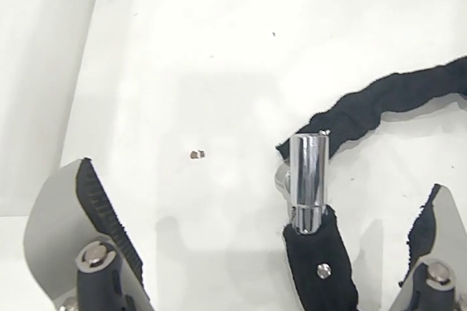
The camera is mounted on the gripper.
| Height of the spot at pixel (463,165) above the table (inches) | 0.0 |
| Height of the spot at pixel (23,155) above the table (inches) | 1.0 |
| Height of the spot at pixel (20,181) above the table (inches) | 0.9 |
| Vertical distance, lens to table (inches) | 7.2 |
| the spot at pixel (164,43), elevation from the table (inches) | 0.0 |
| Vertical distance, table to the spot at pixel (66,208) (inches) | 3.7 |
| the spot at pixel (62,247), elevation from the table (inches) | 3.7 |
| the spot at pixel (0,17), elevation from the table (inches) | 1.2 |
